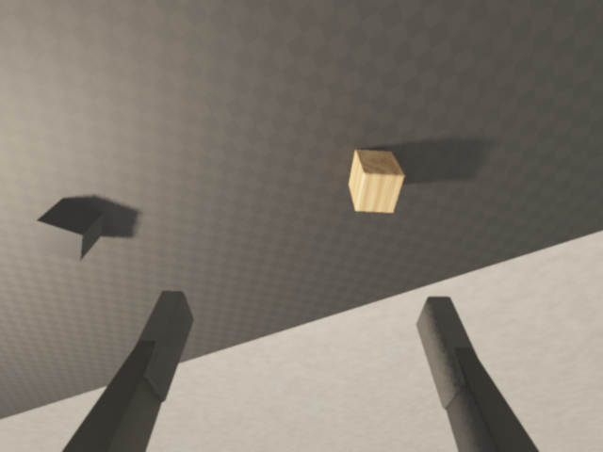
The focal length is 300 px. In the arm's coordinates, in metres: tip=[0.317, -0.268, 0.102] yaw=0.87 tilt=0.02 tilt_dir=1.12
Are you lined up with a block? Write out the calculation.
Block: at (375, 181)
Where the gripper would land: (302, 137)
Gap right in the image ≈ 0.049 m
Gap up in the image ≈ -0.015 m
Image right, in the arm's axes = (cos(yaw), sin(yaw)) = (cos(0.87), sin(0.87)) = (0.645, 0.764)
Image up, in the arm's axes = (-sin(yaw), cos(yaw)) = (-0.764, 0.645)
Move = gap right × image right + gap up × image up = 0.049 × (0.645, 0.764) + (-0.015) × (-0.764, 0.645) = (0.043, 0.028) m
New position = tip + move = (0.317, -0.268) + (0.043, 0.028) = (0.360, -0.240) m
Length of the move = √(0.043² + 0.028²) = 0.051 m
Lined up (within 0.02 m)? 0.051 ≥ 0.02, so no
